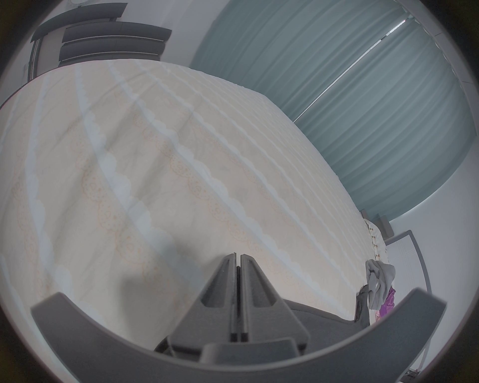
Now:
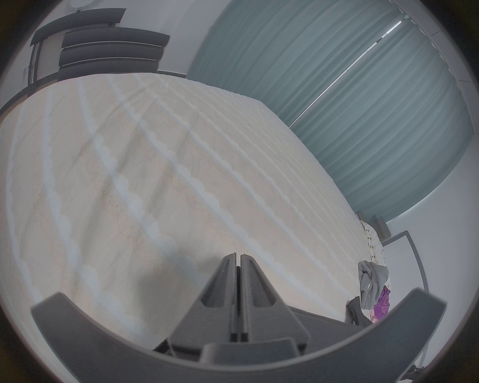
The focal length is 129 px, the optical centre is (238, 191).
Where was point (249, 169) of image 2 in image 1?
[259, 157]
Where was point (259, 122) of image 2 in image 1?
[264, 113]
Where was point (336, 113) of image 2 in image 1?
[341, 109]
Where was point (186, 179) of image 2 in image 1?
[188, 161]
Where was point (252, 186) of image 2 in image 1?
[263, 175]
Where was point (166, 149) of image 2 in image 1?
[165, 128]
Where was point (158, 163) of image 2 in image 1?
[155, 141]
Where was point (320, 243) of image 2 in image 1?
[333, 241]
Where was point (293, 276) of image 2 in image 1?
[310, 277]
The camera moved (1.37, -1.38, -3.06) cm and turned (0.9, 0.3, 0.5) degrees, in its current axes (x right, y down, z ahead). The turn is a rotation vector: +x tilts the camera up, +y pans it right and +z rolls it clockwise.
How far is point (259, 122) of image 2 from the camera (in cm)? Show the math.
Match in image 1: (264, 113)
Lens distortion: too large to triangulate
Estimated depth ≈ 50.8 cm
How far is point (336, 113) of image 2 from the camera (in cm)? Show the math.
Match in image 1: (341, 109)
Lens distortion: too large to triangulate
Estimated depth ≈ 90.6 cm
